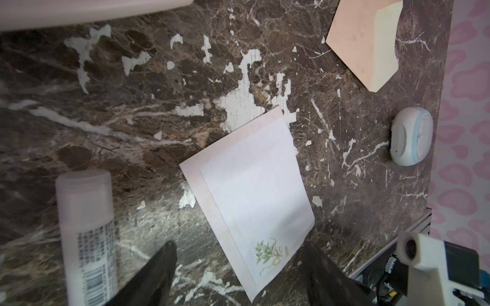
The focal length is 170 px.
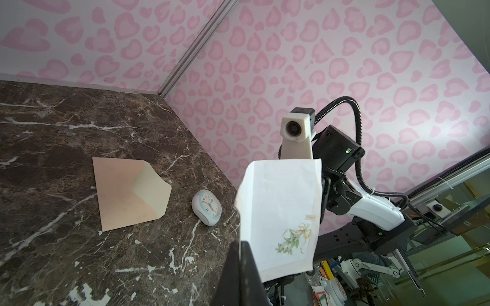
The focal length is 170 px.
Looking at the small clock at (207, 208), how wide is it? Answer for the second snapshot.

105 millimetres

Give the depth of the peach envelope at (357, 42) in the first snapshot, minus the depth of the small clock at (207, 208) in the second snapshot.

-277 millimetres

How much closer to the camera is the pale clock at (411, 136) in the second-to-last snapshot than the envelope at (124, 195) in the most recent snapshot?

76 millimetres

